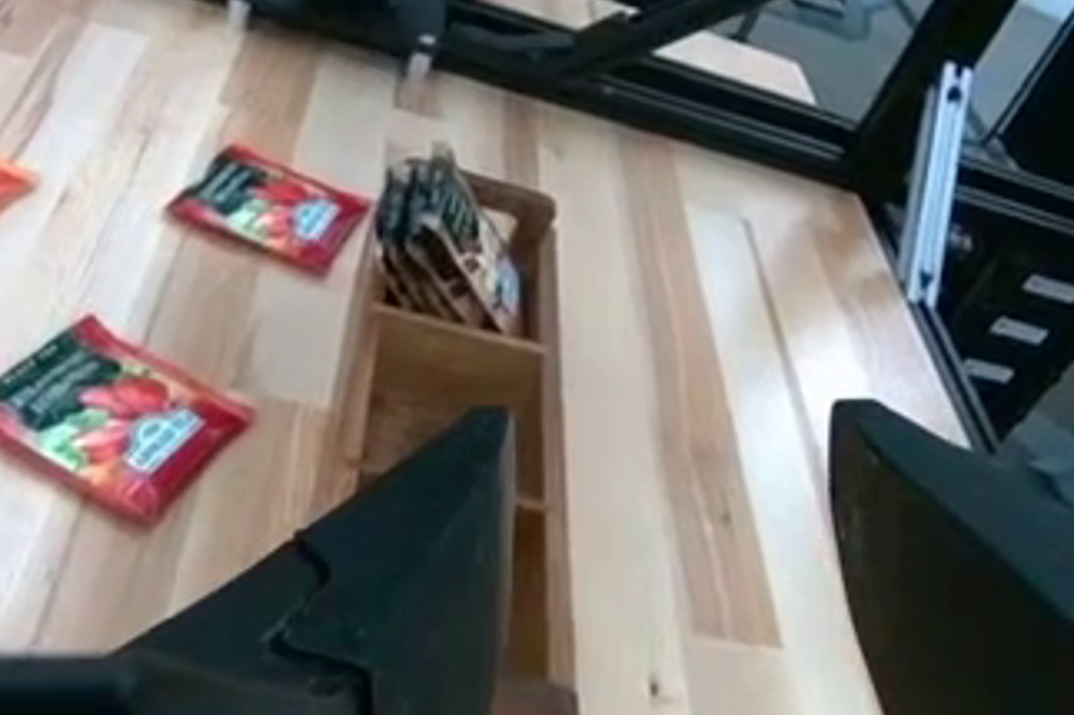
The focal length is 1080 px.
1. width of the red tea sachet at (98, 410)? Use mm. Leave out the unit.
75
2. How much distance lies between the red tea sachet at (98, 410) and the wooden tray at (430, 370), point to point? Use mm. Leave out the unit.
117
